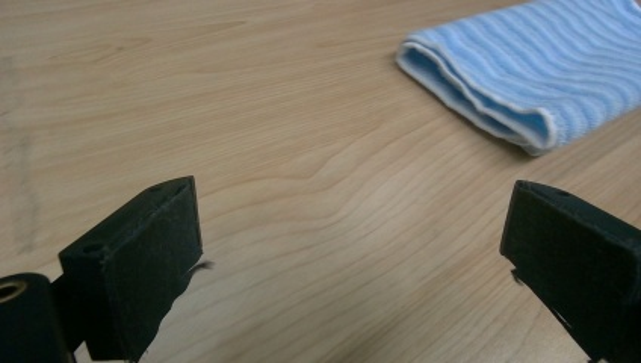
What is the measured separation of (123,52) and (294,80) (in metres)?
0.120

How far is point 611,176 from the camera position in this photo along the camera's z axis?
0.188m

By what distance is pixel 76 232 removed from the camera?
0.468 feet

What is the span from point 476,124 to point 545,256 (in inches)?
5.63

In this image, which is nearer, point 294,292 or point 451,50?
point 294,292

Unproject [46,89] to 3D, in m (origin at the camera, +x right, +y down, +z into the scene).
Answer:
(-0.165, -0.055, 0.196)

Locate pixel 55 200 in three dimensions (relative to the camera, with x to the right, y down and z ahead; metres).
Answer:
(-0.124, 0.009, 0.152)

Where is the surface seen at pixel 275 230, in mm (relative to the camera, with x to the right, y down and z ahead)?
(-21, 22, 151)

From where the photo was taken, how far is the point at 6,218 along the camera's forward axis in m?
0.144

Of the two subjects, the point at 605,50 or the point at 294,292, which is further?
the point at 605,50

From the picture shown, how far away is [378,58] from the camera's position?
0.244 m

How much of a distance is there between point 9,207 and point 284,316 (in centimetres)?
13.5

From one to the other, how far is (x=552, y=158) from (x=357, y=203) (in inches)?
4.95

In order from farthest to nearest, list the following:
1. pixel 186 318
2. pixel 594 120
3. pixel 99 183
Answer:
1. pixel 594 120
2. pixel 99 183
3. pixel 186 318

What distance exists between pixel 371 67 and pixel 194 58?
0.125 metres

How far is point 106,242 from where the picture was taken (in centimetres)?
6.1

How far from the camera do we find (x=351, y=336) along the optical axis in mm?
126

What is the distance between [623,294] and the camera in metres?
0.061

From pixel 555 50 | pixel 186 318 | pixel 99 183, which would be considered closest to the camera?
pixel 186 318

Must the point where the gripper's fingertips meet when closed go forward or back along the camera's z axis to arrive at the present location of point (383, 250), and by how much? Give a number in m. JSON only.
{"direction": "forward", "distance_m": 0.036}

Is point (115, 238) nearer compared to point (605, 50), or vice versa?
point (115, 238)

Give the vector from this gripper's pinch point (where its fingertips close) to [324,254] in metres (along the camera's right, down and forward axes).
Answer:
(-0.008, 0.025, 0.031)

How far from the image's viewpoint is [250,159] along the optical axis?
0.177 m

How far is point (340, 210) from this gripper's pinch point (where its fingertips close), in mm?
47

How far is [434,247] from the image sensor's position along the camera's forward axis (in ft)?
0.492

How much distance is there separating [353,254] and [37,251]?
13.3 cm

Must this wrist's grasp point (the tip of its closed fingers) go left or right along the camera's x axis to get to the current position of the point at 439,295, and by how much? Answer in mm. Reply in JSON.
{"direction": "right", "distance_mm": 40}
